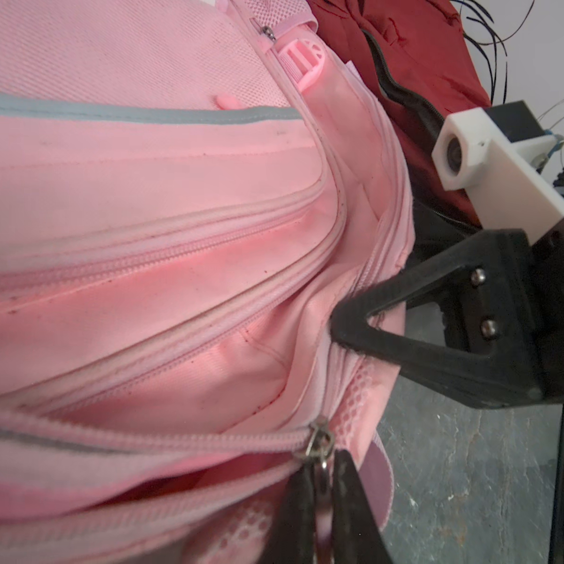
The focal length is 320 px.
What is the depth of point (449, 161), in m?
0.172
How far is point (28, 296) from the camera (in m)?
0.082
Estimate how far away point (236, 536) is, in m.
0.081
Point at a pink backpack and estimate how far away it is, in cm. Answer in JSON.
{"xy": [141, 184], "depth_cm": 10.6}
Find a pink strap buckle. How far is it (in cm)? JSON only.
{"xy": [301, 57], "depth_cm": 21.9}
